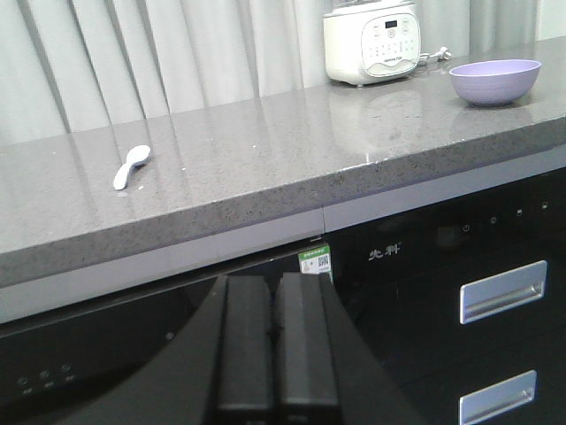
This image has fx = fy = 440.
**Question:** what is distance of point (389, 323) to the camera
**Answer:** Around 69.2 centimeters.

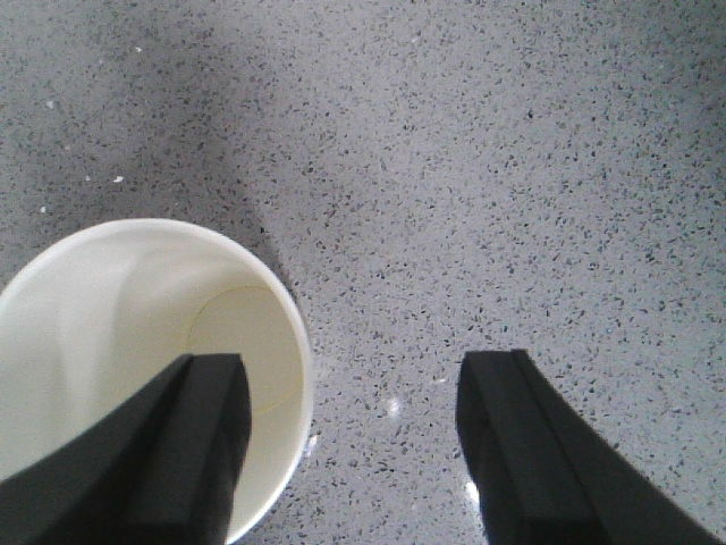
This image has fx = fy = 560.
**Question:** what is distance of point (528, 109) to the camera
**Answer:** Around 27.9 centimeters.

